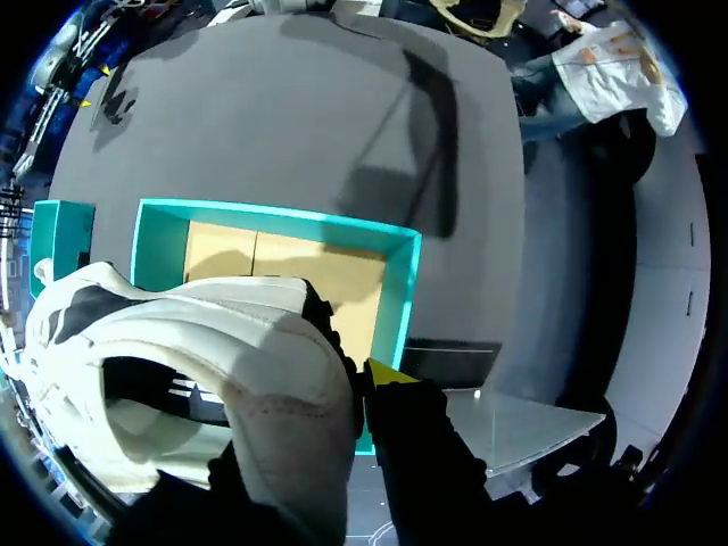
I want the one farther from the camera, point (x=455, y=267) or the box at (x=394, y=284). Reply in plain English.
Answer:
Probably point (x=455, y=267).
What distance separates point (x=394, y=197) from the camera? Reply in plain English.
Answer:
It's about 15.2 inches away.
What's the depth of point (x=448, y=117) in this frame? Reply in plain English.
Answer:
Depth: 15.1 inches.
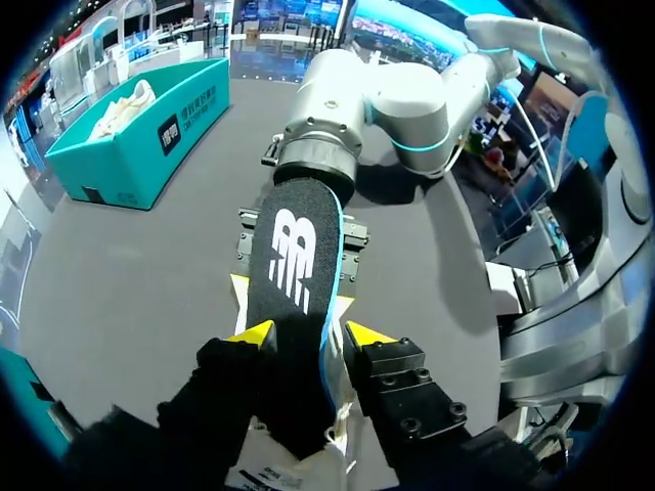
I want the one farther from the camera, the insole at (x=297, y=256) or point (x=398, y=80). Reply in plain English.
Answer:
Probably point (x=398, y=80).
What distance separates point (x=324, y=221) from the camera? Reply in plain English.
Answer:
It's about 5.0 inches away.
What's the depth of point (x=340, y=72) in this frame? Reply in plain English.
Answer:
Depth: 8.5 inches.
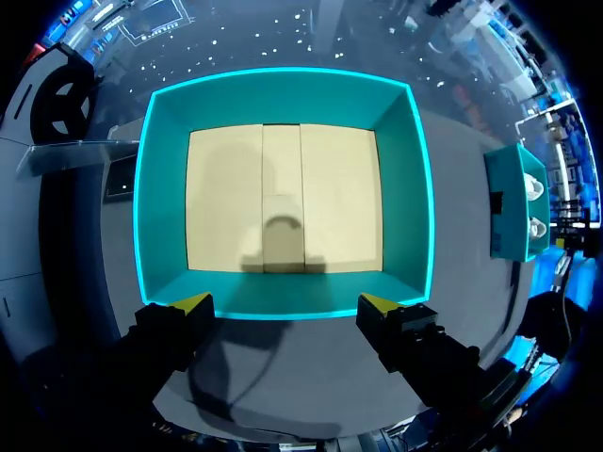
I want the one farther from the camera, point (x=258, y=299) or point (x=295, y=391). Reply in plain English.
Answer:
Probably point (x=295, y=391).
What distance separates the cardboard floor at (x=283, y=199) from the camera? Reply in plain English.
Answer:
It's about 12.9 inches away.
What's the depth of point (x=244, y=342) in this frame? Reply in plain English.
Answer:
Depth: 13.2 inches.
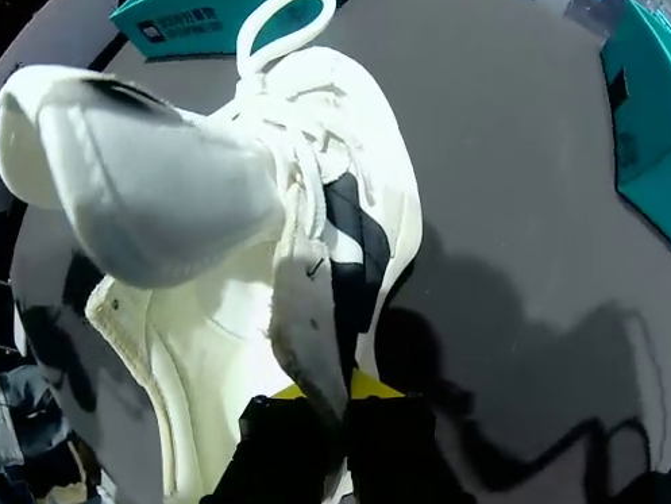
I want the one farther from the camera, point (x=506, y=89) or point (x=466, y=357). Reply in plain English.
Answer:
Probably point (x=506, y=89).
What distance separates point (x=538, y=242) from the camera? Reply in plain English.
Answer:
It's about 7.5 inches away.
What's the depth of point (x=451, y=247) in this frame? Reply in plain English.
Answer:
Depth: 8.0 inches.
